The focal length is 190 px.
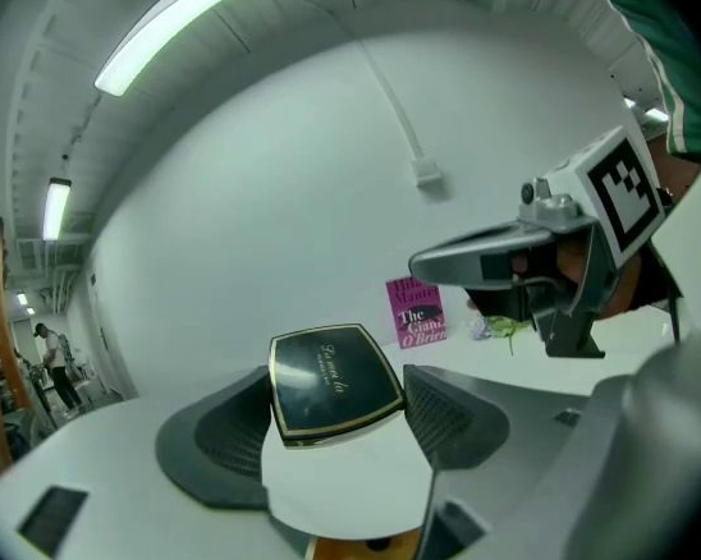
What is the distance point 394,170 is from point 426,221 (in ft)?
0.718

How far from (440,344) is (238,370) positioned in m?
0.961

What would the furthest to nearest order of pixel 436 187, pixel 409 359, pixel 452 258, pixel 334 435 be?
pixel 436 187, pixel 409 359, pixel 452 258, pixel 334 435

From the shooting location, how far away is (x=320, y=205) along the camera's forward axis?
69.3cm

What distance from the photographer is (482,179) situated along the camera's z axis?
590 millimetres

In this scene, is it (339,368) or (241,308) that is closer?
(339,368)

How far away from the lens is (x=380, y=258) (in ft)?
2.250

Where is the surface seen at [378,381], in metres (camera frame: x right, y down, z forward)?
(0.015, 0.052, 0.092)

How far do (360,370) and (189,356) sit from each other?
4.521ft

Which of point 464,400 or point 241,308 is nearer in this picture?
point 464,400

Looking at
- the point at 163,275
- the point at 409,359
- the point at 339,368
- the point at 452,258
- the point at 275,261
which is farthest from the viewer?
the point at 163,275

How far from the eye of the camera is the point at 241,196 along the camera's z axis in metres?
0.741

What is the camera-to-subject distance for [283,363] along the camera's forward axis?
0.097m

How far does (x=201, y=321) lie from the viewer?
2.856 feet

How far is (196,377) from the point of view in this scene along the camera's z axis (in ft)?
3.120

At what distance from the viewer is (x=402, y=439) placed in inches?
11.33

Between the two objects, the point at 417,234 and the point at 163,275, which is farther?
the point at 163,275

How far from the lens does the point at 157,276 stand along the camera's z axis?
905 millimetres

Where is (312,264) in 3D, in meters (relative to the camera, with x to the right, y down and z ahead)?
(-0.145, -0.062, 0.727)

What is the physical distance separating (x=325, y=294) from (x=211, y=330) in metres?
0.689

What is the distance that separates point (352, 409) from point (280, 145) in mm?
926

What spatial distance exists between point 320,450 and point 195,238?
1066 millimetres

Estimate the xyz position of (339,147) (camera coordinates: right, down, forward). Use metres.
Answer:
(-0.035, -0.512, 0.652)
